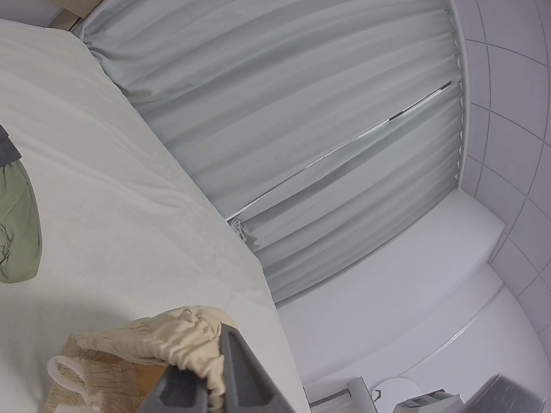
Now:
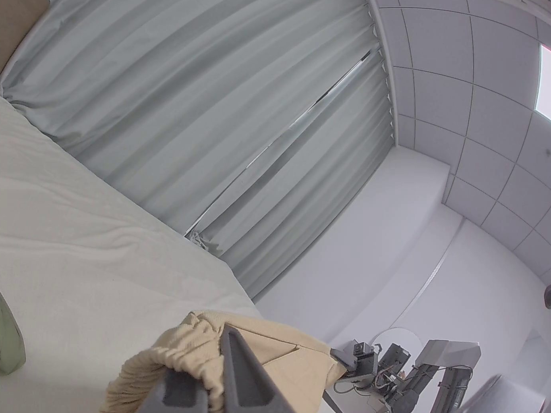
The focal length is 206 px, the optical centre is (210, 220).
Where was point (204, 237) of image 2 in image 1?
[246, 227]
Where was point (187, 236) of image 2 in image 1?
[229, 221]
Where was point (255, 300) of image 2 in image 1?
[277, 305]
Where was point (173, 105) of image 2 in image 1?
[248, 85]
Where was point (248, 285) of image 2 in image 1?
[274, 289]
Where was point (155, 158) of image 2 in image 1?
[219, 134]
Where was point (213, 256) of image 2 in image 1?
[249, 249]
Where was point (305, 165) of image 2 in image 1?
[365, 181]
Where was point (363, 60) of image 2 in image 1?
[443, 89]
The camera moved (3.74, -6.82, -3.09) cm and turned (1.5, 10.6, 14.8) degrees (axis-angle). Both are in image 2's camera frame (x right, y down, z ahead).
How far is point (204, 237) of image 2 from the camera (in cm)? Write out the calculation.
Match in image 1: (246, 227)
Lens distortion: small
Without the rotation = (246, 227) rotated by (-1.5, -10.6, -14.8) degrees = (209, 228)
Parallax in y = 228 - 237 = -9 px, too small to triangulate
Depth by eye ≈ 156.1 cm
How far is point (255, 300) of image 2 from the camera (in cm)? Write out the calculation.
Match in image 1: (277, 305)
Lens distortion: too large to triangulate
Depth by eye ≈ 227.4 cm
